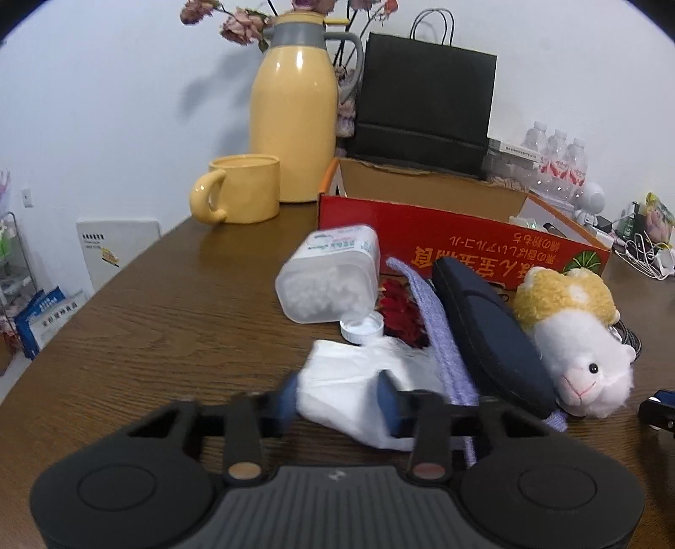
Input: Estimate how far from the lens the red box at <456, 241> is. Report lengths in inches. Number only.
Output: 10.2
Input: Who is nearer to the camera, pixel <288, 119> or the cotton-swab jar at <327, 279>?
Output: cotton-swab jar at <327, 279>
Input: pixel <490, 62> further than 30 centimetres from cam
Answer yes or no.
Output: yes
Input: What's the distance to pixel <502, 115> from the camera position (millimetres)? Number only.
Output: 547
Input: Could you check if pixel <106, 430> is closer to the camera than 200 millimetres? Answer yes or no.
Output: yes
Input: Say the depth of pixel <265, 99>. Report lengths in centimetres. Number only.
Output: 36.7
